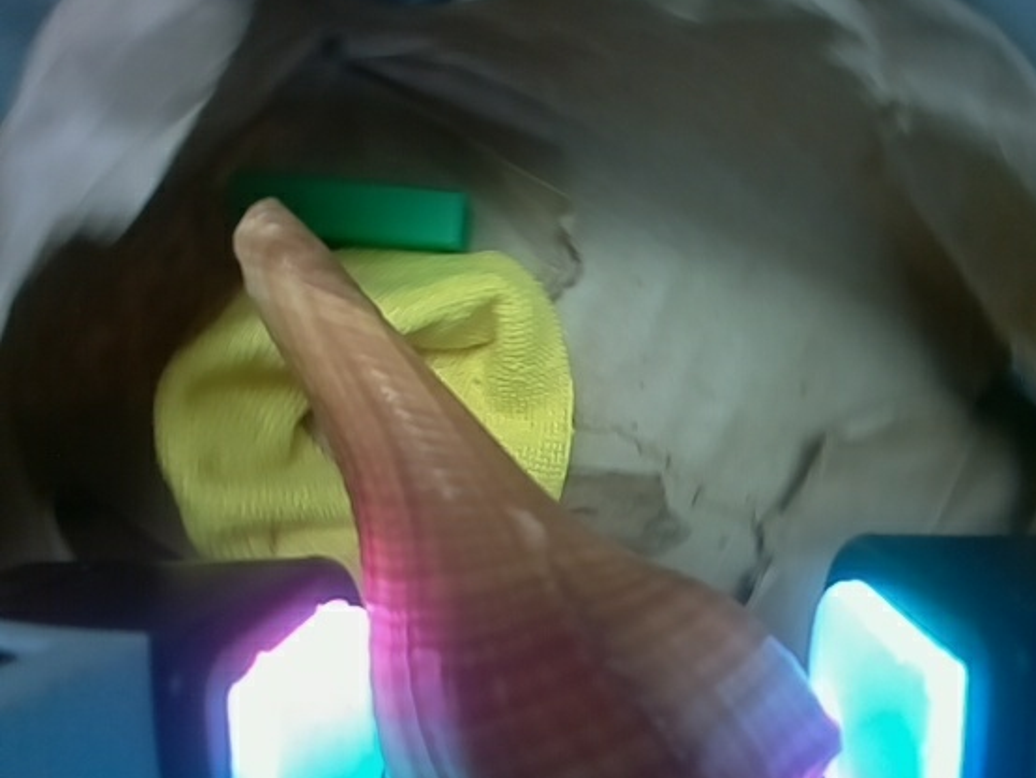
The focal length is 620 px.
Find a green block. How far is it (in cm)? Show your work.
Location: (358, 214)
Endpoints: (231, 202), (471, 226)
Size in the image = sqrt((471 - 231)^2 + (226 - 202)^2) = 241 px
Actual size: about 6.5 cm
Distance from the camera = focal length * actual size / size in the image = 620 * 6.5 / 241 = 16.7 cm
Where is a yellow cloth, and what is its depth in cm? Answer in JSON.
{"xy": [245, 429], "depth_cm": 15.1}
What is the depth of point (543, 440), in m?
0.169
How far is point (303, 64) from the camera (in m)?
0.180
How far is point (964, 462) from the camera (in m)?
0.203
